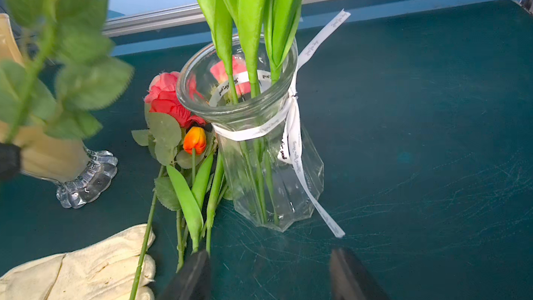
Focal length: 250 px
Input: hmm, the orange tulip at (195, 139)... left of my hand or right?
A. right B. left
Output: B
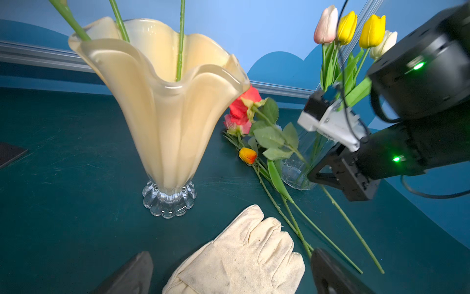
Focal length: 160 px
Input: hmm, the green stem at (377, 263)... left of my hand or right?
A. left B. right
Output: B
